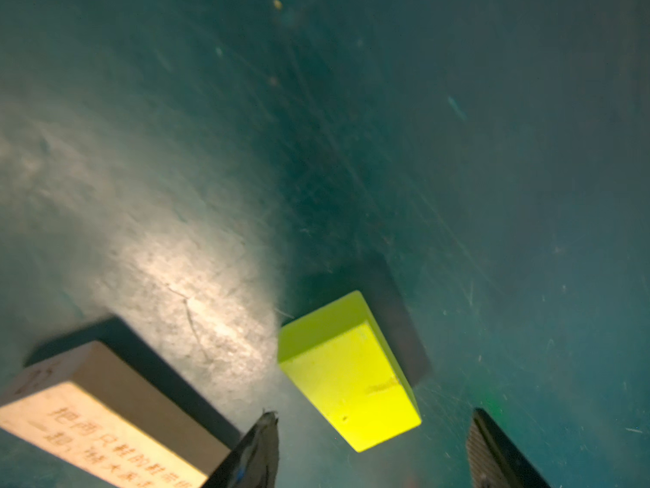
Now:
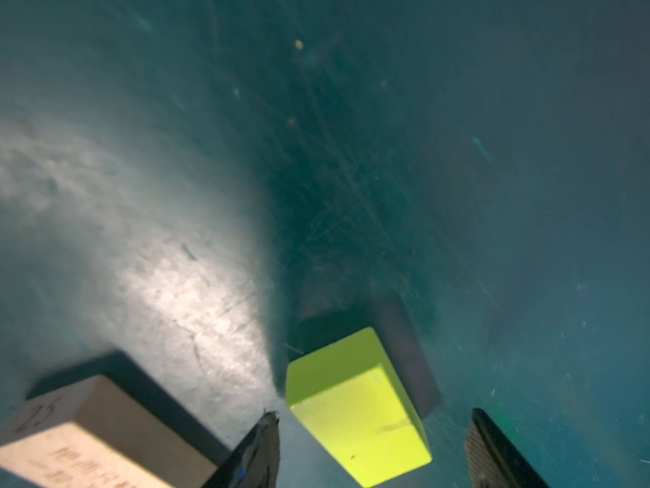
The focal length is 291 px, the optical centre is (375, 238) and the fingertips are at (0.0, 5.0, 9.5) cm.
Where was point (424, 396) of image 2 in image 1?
[413, 362]
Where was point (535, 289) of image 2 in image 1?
[515, 252]
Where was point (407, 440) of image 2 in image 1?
[396, 400]
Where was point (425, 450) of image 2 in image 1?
[414, 411]
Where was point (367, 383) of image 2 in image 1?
[355, 341]
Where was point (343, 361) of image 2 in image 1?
[332, 323]
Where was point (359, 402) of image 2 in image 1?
[349, 361]
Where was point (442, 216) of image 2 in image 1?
[422, 177]
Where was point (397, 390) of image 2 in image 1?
[385, 351]
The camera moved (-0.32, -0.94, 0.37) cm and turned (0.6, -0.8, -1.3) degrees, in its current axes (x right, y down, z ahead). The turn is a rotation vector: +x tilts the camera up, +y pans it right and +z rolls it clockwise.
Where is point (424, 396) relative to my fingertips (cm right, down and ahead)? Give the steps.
Same point in image 1: (413, 362)
Lens distortion: small
With the camera's turn undone = (413, 362) rotated by (-0.6, 0.8, 1.3) degrees = (414, 367)
Disparity in y = 367 - 396 = -29 px
Pixels from centre = 367 - 238 = 129 px
Depth = (focal length · move down - pixels from centre · move ahead) / disparity = (291 · (-0.94) - 129 · 0.37) / (-29) = (-273.54 - 47.73) / (-29) = -321.27 / (-29) = 11.1 cm
Right of the camera ≈ 1.9 cm
Down from the camera ≈ 5.6 cm
From the fingertips = (right, down, depth) - fingertips = (1.9, 5.6, 11.1) - (0.0, 5.0, 9.5) = (1.9, 0.6, 1.6) cm
Between the fingers? maybe
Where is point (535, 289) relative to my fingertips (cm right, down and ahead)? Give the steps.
Same point in image 1: (515, 252)
Lens distortion: small, but non-square pixels can throw off triangulation
Depth by eye ≈ 9.9 cm
Right of the camera = (x - centre x) · depth / focal length = (535 - 375) · 9.9 / 291 = 5.4 cm
Down from the camera = (y - centre y) · depth / focal length = (289 - 238) · 9.9 / 291 = 1.7 cm
From the fingertips = (right, down, depth) - fingertips = (5.4, 1.7, 9.9) - (0.0, 5.0, 9.5) = (5.4, -3.3, 0.4) cm
Between the fingers? no
